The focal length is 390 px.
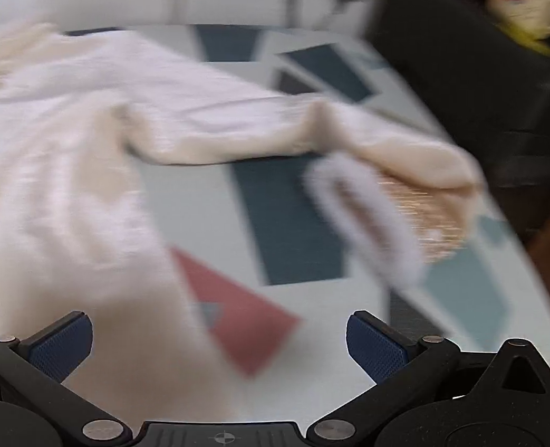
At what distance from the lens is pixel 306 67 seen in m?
0.471

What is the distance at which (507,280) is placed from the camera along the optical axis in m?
0.309

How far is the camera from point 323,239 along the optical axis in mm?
295

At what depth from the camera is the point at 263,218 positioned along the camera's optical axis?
0.973 ft

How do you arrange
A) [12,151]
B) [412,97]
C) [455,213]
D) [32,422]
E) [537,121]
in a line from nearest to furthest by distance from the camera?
[32,422], [12,151], [455,213], [537,121], [412,97]

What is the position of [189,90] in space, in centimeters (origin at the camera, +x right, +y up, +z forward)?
(-8.5, 13.6, 38.2)

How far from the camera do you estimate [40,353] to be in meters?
0.087

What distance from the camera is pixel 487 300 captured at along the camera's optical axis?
29.0cm

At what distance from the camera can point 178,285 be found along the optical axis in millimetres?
239

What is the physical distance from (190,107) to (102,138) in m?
0.107

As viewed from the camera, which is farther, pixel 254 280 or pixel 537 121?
pixel 537 121

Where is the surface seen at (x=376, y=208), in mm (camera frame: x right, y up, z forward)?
(71, 10, 273)

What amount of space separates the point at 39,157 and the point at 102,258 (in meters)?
0.101

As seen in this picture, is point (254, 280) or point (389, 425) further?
point (254, 280)

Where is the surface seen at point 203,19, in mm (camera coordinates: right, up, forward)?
(-95, 295, 515)

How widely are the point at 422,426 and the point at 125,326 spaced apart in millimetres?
192

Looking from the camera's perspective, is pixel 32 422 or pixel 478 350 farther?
pixel 478 350

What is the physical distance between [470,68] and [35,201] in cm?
46.1

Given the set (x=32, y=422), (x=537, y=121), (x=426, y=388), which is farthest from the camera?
(x=537, y=121)

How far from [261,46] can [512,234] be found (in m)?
0.381

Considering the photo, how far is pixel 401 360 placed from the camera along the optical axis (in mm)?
97

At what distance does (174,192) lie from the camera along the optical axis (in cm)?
29.4

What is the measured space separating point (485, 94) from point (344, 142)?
0.722 feet
